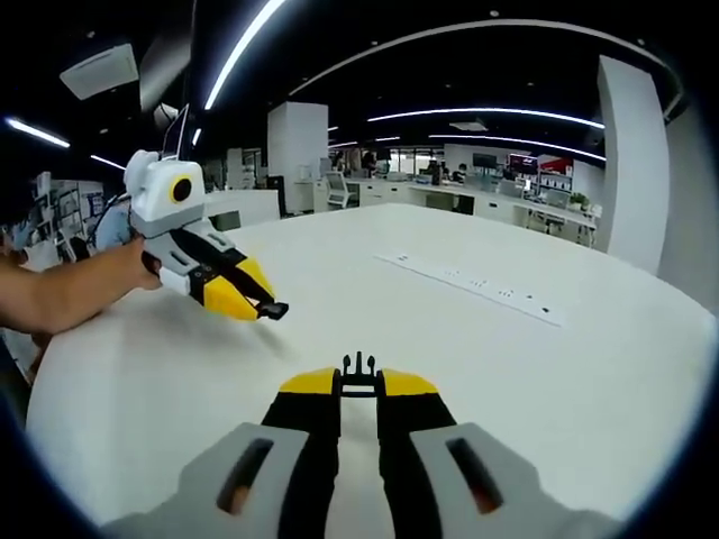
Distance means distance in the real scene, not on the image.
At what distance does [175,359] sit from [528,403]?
11.51 inches

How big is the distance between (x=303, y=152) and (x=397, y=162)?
7.116ft

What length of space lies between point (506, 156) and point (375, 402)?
5725 mm

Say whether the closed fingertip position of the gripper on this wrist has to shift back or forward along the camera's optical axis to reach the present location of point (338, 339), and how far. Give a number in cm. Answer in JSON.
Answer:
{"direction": "forward", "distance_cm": 7.3}

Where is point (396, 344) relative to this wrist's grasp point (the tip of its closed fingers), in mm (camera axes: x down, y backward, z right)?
(9, -66, 21)

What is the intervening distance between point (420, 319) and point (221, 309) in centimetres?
17.9

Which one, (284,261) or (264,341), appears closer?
(264,341)

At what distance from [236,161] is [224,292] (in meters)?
5.920

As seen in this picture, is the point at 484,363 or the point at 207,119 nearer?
the point at 484,363

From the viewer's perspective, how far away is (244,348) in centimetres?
18.4

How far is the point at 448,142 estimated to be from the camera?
453.3 cm

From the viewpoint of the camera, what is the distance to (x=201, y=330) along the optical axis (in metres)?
0.200

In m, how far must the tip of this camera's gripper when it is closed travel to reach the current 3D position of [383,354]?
0.058

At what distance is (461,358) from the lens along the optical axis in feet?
0.560

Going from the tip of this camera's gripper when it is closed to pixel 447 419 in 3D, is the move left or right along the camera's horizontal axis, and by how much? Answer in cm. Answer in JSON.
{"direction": "right", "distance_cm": 2.3}

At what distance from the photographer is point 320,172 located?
12.732ft

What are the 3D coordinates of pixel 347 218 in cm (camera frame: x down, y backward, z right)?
(-14.8, -67.6, -3.1)

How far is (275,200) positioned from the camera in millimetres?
2008

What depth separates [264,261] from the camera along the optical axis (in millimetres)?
372

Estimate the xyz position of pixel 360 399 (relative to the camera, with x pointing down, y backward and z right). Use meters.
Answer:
(0.087, -0.141, 0.001)

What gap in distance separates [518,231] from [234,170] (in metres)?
5.814

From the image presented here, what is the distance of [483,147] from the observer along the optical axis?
4.315 meters

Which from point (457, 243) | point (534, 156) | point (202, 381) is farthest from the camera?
point (534, 156)

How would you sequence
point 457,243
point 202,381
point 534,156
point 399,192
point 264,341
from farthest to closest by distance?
point 534,156, point 399,192, point 457,243, point 264,341, point 202,381

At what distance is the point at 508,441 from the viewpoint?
0.307 ft

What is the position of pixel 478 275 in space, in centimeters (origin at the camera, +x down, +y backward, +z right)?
(0.9, -31.0, 17.2)

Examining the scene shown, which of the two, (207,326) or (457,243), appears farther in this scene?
(457,243)
